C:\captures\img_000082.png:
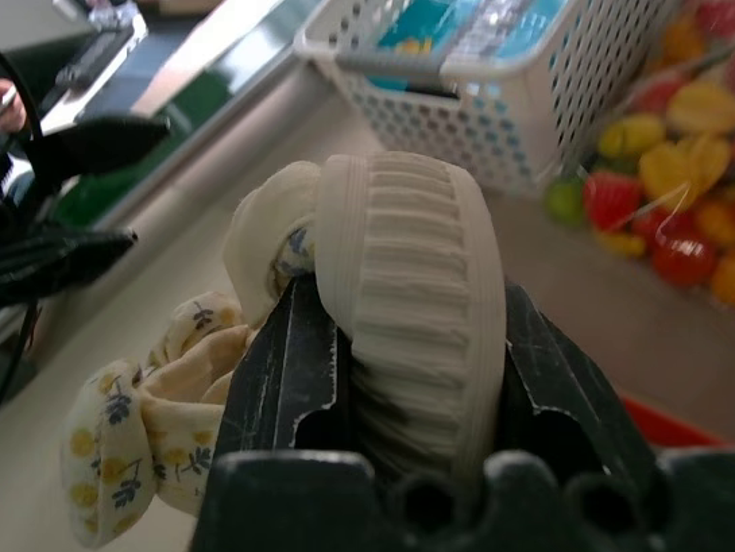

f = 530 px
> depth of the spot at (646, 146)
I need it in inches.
11 inches
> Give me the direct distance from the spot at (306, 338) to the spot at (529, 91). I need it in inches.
9 inches
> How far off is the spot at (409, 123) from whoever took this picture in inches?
14 inches
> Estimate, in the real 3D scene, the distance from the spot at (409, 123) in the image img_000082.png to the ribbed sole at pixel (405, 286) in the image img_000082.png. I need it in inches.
12 inches
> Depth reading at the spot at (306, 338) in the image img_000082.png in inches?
3 inches
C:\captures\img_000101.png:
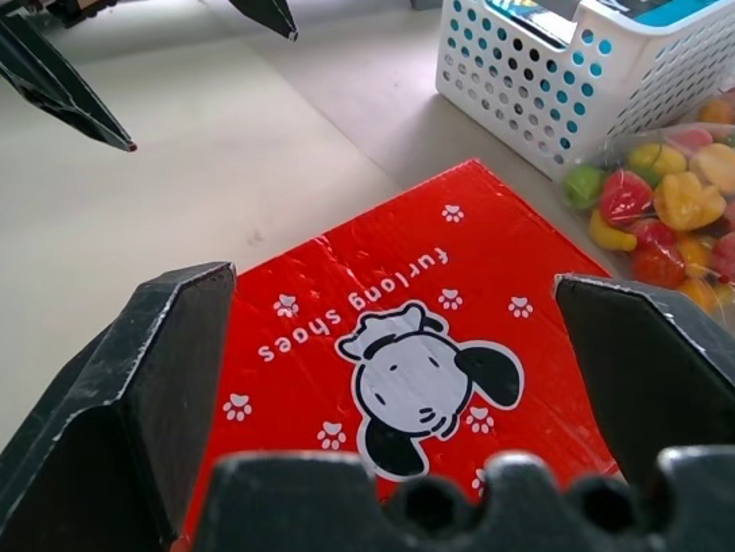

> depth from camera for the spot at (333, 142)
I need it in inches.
15 inches
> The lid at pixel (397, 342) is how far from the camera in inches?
8 inches
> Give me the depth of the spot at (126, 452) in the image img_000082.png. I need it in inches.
4 inches
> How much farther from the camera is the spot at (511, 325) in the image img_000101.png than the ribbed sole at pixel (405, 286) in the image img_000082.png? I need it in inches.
6 inches
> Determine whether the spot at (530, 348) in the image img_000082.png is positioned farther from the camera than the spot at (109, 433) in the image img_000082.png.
Nope
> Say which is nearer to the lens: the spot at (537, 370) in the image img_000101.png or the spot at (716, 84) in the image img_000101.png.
The spot at (537, 370) in the image img_000101.png
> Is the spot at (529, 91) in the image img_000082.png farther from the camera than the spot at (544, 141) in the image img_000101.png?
Nope
